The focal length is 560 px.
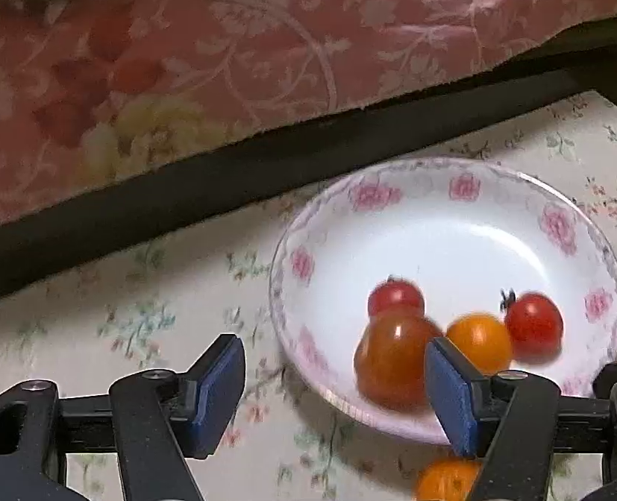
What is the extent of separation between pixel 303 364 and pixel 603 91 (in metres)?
0.378

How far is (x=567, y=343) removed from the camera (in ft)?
0.857

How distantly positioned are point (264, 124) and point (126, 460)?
27.3 centimetres

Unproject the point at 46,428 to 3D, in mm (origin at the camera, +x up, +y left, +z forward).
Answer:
(-30, 43, 82)

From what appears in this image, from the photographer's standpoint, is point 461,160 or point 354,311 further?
point 461,160

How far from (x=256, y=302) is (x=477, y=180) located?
15.2cm

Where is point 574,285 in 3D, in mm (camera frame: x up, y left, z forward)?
(-20, -145, 282)

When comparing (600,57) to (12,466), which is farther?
(600,57)

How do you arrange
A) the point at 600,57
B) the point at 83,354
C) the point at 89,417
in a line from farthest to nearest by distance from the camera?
1. the point at 600,57
2. the point at 83,354
3. the point at 89,417

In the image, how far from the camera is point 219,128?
0.321 meters

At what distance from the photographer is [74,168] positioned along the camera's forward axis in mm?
301

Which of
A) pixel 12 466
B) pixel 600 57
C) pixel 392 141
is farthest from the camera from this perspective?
pixel 600 57

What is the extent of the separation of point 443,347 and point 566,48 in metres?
0.373

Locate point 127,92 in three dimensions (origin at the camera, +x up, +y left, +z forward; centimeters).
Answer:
(8.8, 10.3, 29.4)

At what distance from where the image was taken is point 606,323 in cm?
24.7

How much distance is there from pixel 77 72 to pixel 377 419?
23.7 cm

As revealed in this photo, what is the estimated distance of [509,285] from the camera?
0.973ft

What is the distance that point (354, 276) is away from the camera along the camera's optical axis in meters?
0.310

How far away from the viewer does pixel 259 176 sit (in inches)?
14.03

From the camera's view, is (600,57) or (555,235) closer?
(555,235)

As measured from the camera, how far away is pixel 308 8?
1.012 ft

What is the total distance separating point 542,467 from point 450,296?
0.234 m

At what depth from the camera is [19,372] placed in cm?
28.7
